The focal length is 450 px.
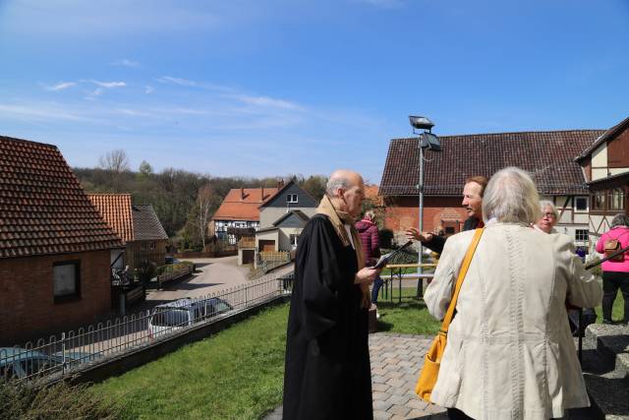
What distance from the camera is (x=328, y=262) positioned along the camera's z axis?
294cm

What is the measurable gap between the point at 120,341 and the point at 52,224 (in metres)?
9.30

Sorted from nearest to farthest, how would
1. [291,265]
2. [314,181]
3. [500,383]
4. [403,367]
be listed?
[500,383], [403,367], [291,265], [314,181]

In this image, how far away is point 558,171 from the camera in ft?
92.8

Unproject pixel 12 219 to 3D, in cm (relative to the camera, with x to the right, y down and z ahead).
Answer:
(-975, 32, 1449)

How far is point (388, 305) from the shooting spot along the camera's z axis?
9930mm

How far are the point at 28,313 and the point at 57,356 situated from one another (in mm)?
7742

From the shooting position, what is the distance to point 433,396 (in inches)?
98.0

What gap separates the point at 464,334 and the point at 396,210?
2777 centimetres

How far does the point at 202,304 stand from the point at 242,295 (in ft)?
5.99

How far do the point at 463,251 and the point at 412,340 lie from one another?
501cm

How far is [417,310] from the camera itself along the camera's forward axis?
363 inches

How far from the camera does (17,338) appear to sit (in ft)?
45.0

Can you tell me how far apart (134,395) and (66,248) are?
11.6 meters

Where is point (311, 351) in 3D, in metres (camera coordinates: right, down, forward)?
(-0.02, 0.93, 2.96)

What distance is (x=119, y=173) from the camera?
7656 centimetres

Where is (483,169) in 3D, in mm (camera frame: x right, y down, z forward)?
(11409, -2727, 30391)

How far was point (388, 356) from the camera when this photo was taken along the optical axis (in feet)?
20.4

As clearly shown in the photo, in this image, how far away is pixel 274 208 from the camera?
5347 cm

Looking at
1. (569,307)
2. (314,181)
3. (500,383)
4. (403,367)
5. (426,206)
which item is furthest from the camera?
(314,181)

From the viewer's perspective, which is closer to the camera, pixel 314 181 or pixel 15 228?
pixel 15 228

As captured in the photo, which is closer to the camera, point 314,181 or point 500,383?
point 500,383

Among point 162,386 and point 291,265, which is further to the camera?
point 291,265
